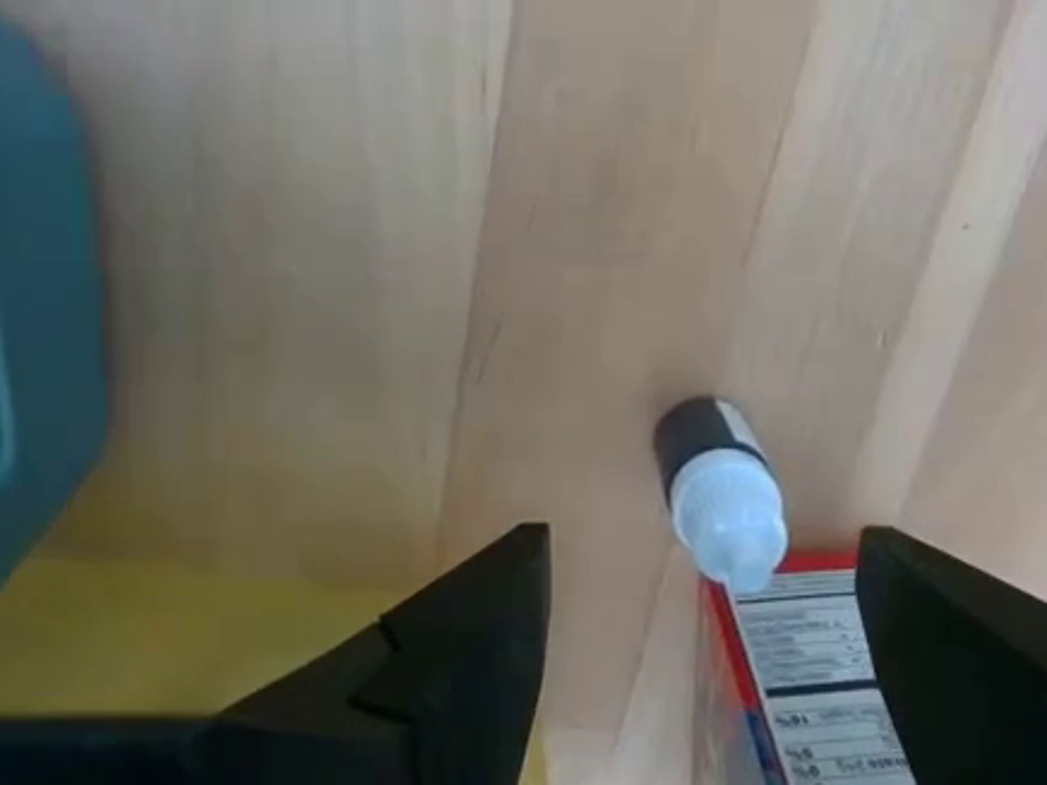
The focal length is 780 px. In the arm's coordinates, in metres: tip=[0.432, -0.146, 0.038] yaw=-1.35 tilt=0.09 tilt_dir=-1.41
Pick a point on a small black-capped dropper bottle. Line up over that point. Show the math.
Small black-capped dropper bottle: pixel (719, 490)
Going straight down, the gripper lands at: (705, 532)
Offset right in the picture ~ 0.002 m
Offset up in the picture ~ 0.005 m
Picture right, in the arm's axes = (cos(yaw), sin(yaw)) = (cos(-1.35), sin(-1.35)) = (0.219, -0.976)
Picture up, in the arm's axes = (-sin(yaw), cos(yaw)) = (0.976, 0.219)
Move = offset right * picture right + offset up * picture up = 0.002 * (0.219, -0.976) + 0.005 * (0.976, 0.219) = (0.005, -0.001) m
New position = tip + move = (0.432, -0.146) + (0.005, -0.001) = (0.437, -0.147) m
Distance to move = sqrt(0.005**2 + (-0.001)**2) = 0.005 m
Lined up already (within 0.02 m)? 0.005 < 0.02, so yes
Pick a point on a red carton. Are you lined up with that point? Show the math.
Red carton: pixel (822, 718)
Going straight down, the gripper lands at: (705, 532)
Offset right in the picture ~ 0.016 m
Offset up in the picture ~ -0.027 m
Picture right, in the arm's axes = (cos(yaw), sin(yaw)) = (cos(-1.35), sin(-1.35)) = (0.219, -0.976)
Picture up, in the arm's axes = (-sin(yaw), cos(yaw)) = (0.976, 0.219)
Move = offset right * picture right + offset up * picture up = 0.016 * (0.219, -0.976) + (-0.027) * (0.976, 0.219) = (-0.023, -0.022) m
New position = tip + move = (0.432, -0.146) + (-0.023, -0.022) = (0.409, -0.168) m
Distance to move = sqrt((-0.023)**2 + (-0.022)**2) = 0.032 m
Lined up (within 0.02 m)? 0.032 >= 0.02, so no
